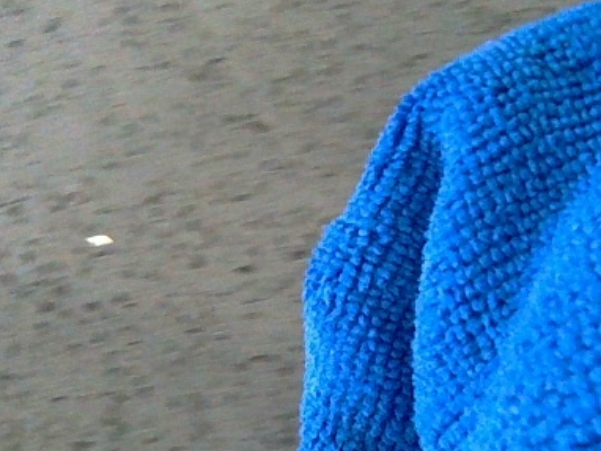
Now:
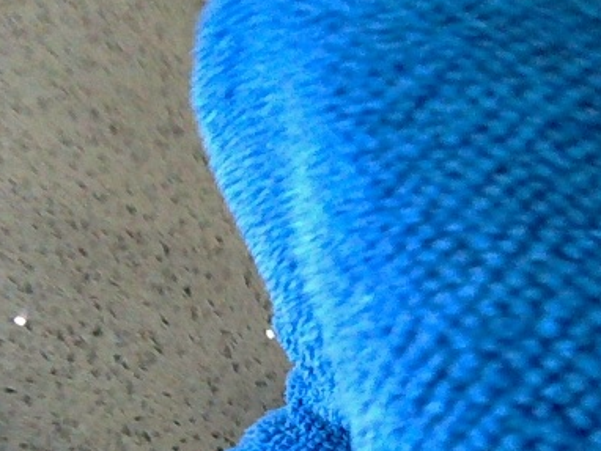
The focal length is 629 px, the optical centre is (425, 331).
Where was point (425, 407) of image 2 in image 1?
moved
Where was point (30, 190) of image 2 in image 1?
out of view
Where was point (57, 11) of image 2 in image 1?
out of view
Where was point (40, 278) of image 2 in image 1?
out of view
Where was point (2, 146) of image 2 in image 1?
out of view
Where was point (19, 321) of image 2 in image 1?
out of view
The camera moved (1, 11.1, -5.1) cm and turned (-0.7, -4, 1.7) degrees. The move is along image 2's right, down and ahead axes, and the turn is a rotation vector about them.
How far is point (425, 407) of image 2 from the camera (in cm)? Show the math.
Same point in image 1: it moved, so can't triangulate
Estimated depth ~ 5.8 cm
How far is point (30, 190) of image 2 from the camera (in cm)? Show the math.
Same point in image 1: out of view, so can't triangulate
Estimated depth ~ 16.9 cm
